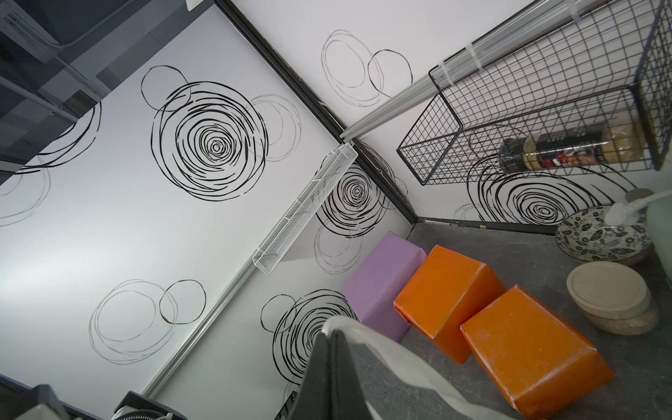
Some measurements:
If I'm looking through this camera, how far away is pixel [302, 319] (millimeters)?
About 809mm
is the camera less than 1000mm away from pixel [278, 347]
Yes
how far apart pixel [257, 399] and pixel [302, 319]
(in millimeters)
About 264mm
Distance between pixel [278, 347] and pixel [494, 188] please
(in millimeters)
About 782mm
Can you tell me whether pixel [257, 399] or pixel [536, 210] is closer to the camera?
Pixel [536, 210]
How far from the camera would you say pixel [605, 383] is (millimeters)?
About 341mm
